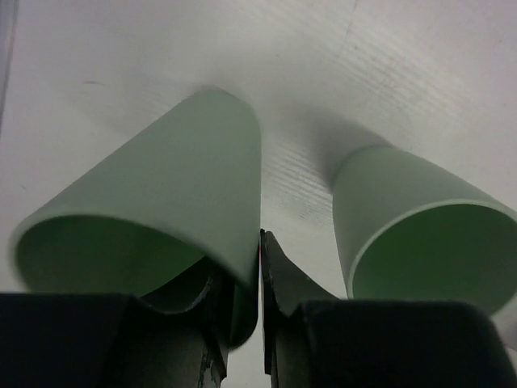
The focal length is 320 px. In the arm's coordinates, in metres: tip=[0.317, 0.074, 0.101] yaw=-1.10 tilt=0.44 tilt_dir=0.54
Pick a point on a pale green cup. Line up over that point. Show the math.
Pale green cup: pixel (421, 234)
Where the gripper would land: (246, 248)
Gap right in the image ≈ 0.105 m
Gap up in the image ≈ -0.016 m (measured parallel to the ground, though from here the point appears above the landing spot)
Image right, in the arm's axes = (cos(yaw), sin(yaw)) = (cos(-1.10), sin(-1.10)) = (0.454, -0.891)
Image up, in the arm's axes = (-sin(yaw), cos(yaw)) = (0.891, 0.454)
Move = gap right × image right + gap up × image up = 0.105 × (0.454, -0.891) + (-0.016) × (0.891, 0.454) = (0.033, -0.101) m
Target = tip + move = (0.317, 0.074) + (0.033, -0.101) = (0.350, -0.027) m
Length of the move = √(0.033² + (-0.101)²) = 0.106 m
Lined up already (within 0.02 m)? 0.106 ≥ 0.02, so no
